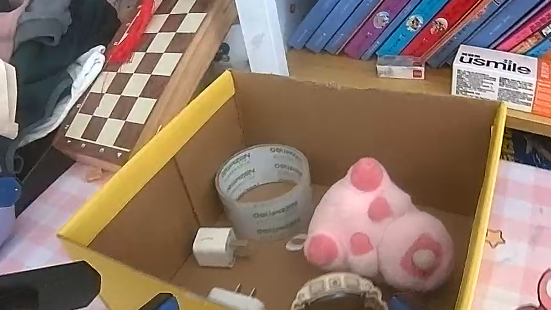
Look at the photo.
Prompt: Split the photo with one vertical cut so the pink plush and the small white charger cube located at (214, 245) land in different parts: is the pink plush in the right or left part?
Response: right

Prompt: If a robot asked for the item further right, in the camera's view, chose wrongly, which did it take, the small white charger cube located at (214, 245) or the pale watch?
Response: the small white charger cube

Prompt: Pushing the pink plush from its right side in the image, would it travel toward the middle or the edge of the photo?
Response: the middle

